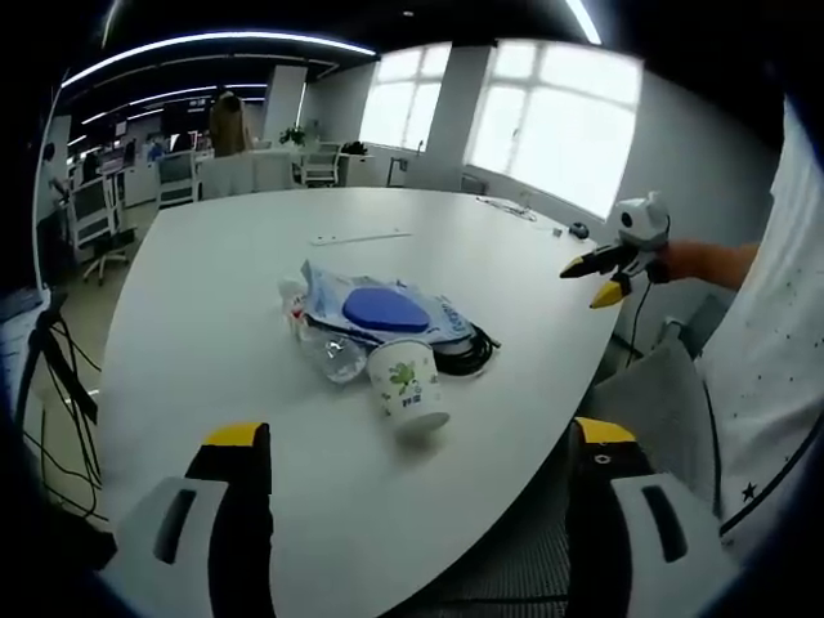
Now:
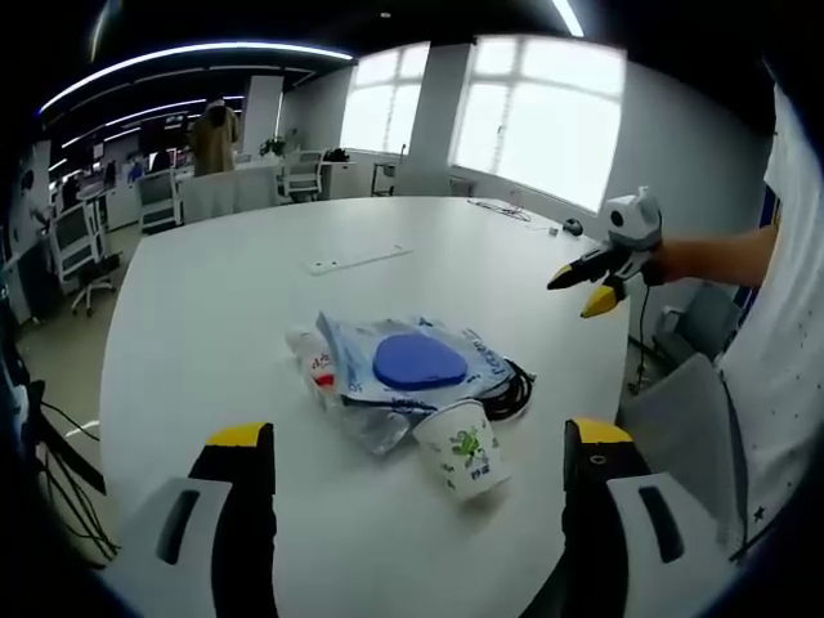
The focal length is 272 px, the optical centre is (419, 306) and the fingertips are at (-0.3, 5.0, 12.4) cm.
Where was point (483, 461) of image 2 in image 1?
[416, 391]
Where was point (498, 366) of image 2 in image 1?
[460, 324]
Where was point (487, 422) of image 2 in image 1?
[431, 363]
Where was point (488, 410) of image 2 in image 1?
[444, 363]
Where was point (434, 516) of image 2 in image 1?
[377, 449]
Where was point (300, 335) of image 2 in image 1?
[290, 284]
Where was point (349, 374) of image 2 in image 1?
[318, 304]
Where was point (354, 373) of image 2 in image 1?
[323, 305]
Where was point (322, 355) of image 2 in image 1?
[303, 295]
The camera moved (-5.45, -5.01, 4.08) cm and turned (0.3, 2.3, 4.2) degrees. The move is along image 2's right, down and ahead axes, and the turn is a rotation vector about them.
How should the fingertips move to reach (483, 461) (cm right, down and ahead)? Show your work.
Match in image 1: (416, 391)
Lens distortion: too large to triangulate
Depth ≈ 19.1 cm
Right of the camera ≈ 5.2 cm
Down from the camera ≈ 12.6 cm
Offset = (right, down, depth) - fingertips = (5.2, 12.6, 19.1) - (-0.3, 5.0, 12.4) = (5.5, 7.6, 6.7) cm
Would the fingertips close on that exact spot? no
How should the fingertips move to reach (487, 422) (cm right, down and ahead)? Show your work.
Match in image 1: (431, 363)
Lens distortion: too large to triangulate
Depth ≈ 22.7 cm
Right of the camera ≈ 6.1 cm
Down from the camera ≈ 10.6 cm
Offset = (right, down, depth) - fingertips = (6.1, 10.6, 22.7) - (-0.3, 5.0, 12.4) = (6.4, 5.6, 10.3) cm
Would the fingertips close on that exact spot? no
